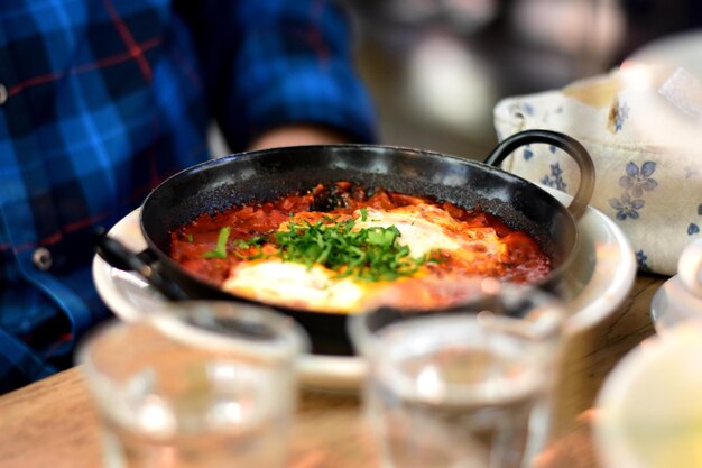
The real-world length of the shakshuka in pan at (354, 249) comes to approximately 6.9 in.
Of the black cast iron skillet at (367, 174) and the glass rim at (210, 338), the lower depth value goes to the glass rim.
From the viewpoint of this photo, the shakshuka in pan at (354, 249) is 24.6 in away.
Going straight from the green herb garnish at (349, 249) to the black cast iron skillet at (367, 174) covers 3.3 in.
